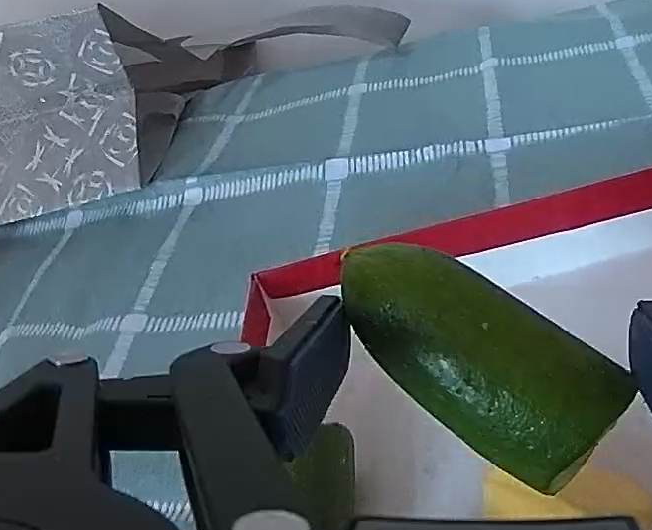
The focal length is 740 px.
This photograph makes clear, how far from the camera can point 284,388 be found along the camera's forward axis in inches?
4.17

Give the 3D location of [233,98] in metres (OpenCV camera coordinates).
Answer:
(-0.071, -0.121, 0.542)

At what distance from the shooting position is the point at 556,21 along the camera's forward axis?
1.598 feet

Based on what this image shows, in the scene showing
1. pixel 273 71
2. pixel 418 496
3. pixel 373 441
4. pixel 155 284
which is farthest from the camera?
pixel 273 71

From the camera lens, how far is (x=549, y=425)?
0.127m

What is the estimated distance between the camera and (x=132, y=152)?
0.446m

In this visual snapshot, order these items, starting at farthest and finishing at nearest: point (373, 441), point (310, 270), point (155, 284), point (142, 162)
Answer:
point (142, 162) → point (155, 284) → point (310, 270) → point (373, 441)

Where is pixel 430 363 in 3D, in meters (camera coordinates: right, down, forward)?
(0.019, 0.019, 0.138)

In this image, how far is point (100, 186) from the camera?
449 mm

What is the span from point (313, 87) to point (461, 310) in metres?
0.398

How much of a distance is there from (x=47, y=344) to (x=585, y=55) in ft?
1.196

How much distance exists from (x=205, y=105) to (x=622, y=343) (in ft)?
1.255

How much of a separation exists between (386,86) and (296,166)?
0.325 feet

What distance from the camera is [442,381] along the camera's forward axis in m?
0.137

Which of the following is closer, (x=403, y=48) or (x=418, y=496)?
(x=418, y=496)

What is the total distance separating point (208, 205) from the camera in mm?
425

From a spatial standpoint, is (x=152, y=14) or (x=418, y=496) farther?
(x=152, y=14)

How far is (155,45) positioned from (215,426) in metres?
0.441

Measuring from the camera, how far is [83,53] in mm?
424

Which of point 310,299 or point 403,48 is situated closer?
point 310,299

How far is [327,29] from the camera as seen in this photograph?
1.825ft

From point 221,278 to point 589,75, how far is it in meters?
0.249

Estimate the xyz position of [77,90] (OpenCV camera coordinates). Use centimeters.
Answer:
(-15.9, -10.2, 44.1)
